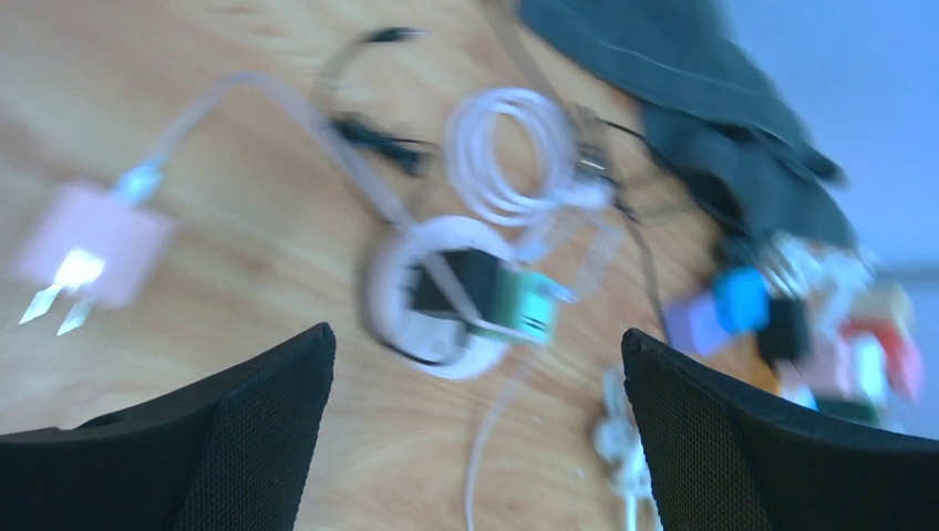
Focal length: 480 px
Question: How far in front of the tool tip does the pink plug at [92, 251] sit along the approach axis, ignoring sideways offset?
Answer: 4.4 cm

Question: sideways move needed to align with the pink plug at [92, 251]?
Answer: left by 15.7 cm

